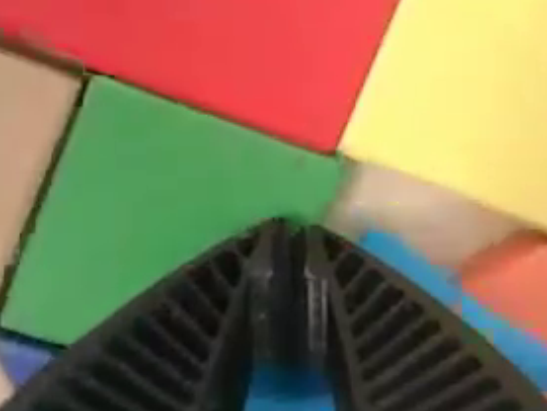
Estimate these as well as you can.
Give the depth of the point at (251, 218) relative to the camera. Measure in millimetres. The point at (251, 218) sits about 126mm away.
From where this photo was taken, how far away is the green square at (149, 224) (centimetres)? Somewhere near 12.4cm.
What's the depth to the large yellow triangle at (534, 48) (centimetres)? About 12.3cm.
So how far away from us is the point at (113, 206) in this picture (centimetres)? The depth is 12.2cm.
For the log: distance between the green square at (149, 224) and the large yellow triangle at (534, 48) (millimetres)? Straight line: 59mm.
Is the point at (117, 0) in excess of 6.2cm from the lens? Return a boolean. True
